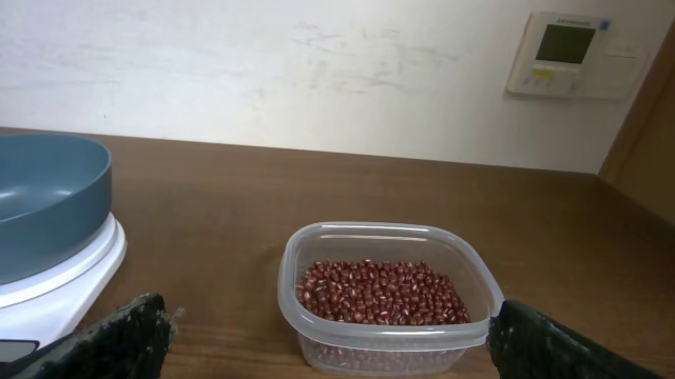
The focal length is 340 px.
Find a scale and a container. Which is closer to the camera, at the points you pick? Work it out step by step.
Scale: at (47, 299), depth ~ 26.1 cm
Container: at (348, 348), depth ~ 23.1 cm
Compare the depths: 23.1 < 26.1
Answer: container
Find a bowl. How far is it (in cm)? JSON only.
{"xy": [55, 164], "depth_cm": 34.2}
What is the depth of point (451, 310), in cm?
27.2
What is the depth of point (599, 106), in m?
0.606
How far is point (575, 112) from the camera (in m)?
0.610
